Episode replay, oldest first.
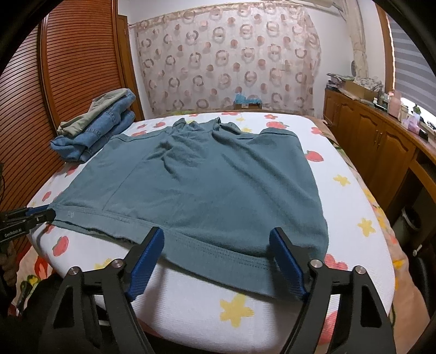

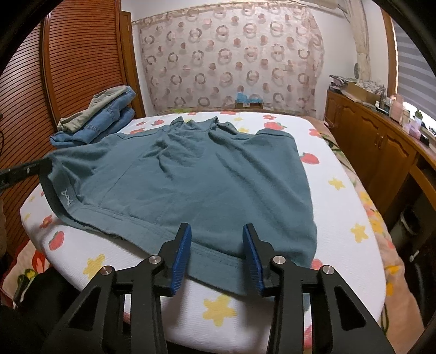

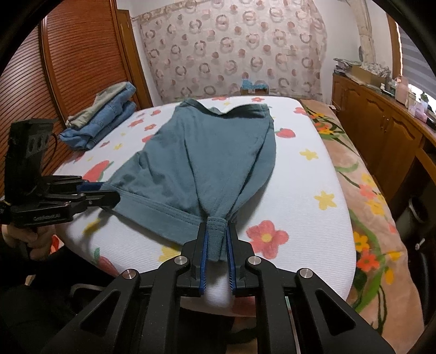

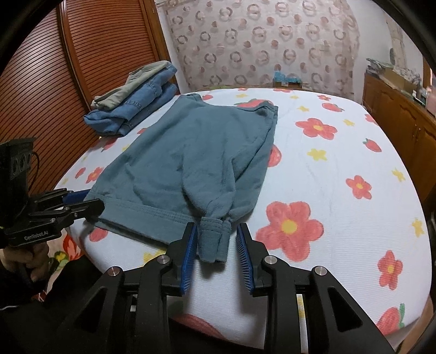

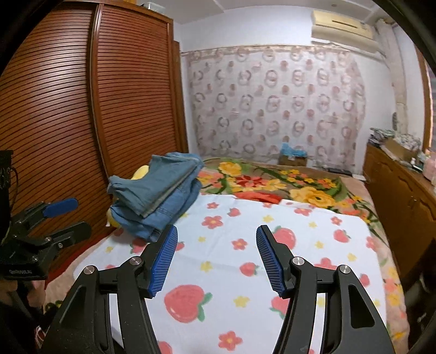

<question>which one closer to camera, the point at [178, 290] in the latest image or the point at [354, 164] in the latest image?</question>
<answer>The point at [178, 290] in the latest image, by the look of it.</answer>
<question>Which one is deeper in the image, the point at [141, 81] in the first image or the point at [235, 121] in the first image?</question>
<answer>Probably the point at [141, 81] in the first image.</answer>
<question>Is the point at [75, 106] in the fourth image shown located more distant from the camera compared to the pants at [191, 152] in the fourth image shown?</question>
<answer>Yes</answer>
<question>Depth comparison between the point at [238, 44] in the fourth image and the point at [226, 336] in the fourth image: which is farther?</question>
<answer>That would be the point at [238, 44] in the fourth image.</answer>
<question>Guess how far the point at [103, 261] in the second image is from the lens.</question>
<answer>It's about 0.12 metres away.</answer>
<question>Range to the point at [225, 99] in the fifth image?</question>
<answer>That's 1.75 metres.</answer>
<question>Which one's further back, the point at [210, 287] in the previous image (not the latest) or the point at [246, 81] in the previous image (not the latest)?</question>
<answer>The point at [246, 81] in the previous image (not the latest) is more distant.</answer>
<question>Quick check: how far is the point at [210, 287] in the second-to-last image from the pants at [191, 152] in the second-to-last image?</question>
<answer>~0.15 metres</answer>
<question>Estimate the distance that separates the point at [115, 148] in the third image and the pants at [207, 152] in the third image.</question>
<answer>It's about 0.22 metres.</answer>
